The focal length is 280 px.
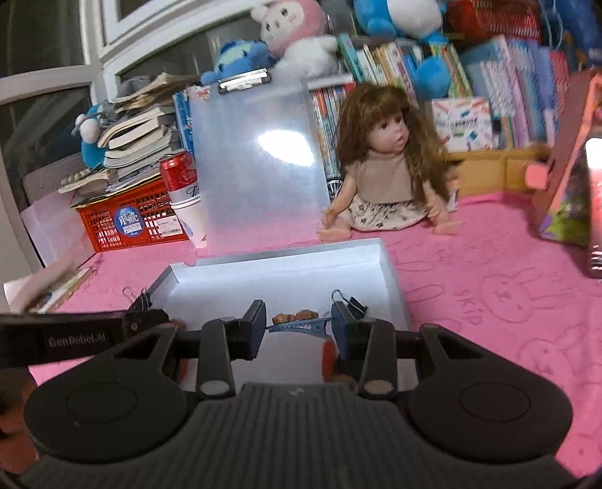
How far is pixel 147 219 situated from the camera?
57.4 cm

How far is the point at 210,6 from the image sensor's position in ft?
1.72

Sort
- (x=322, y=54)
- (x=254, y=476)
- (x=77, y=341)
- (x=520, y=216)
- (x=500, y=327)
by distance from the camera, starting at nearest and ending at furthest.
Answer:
(x=254, y=476)
(x=77, y=341)
(x=500, y=327)
(x=520, y=216)
(x=322, y=54)

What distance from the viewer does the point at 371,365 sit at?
0.07 m

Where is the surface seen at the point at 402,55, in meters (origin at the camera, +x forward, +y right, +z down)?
(0.424, 0.200, -0.352)

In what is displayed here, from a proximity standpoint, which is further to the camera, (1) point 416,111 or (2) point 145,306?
(1) point 416,111

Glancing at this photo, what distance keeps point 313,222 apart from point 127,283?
0.35 metres

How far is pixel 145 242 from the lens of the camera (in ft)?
1.97

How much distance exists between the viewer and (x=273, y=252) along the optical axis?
1.182 feet

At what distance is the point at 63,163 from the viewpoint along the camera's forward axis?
1.833 feet

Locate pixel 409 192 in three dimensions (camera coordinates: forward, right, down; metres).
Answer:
(0.397, 0.168, -0.072)

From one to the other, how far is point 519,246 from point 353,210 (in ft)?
0.88

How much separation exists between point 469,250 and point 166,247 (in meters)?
0.55

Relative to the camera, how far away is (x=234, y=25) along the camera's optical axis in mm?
573

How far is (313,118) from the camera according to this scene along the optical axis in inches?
17.67

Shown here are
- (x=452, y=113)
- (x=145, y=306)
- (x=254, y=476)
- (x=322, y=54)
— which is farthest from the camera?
(x=322, y=54)

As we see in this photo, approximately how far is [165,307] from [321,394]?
13.56 inches

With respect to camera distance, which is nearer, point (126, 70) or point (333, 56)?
point (333, 56)

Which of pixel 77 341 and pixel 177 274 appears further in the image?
pixel 177 274

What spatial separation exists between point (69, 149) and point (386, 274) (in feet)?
2.85

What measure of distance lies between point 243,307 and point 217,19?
2.337 ft

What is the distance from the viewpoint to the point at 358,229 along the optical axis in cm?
43.1

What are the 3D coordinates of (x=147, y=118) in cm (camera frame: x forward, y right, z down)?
(45.8, -29.5, -23.9)
